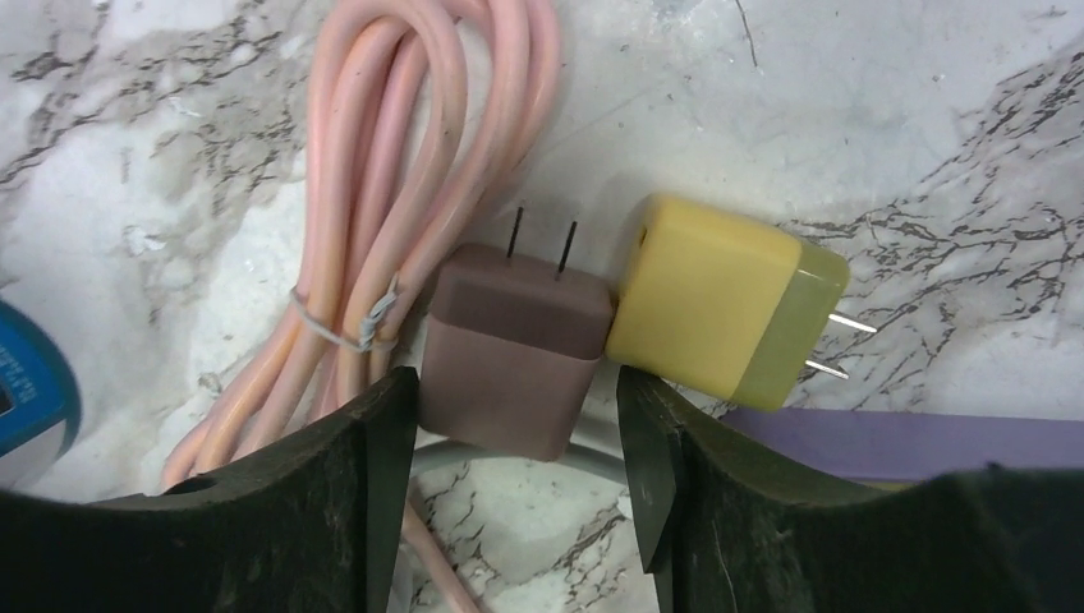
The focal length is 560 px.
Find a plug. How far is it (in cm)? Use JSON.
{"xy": [731, 286], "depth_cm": 11.9}
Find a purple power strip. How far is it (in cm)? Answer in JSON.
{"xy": [894, 447], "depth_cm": 14.3}
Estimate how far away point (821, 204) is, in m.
0.140
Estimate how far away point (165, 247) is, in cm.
15.3
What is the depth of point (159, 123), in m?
0.142
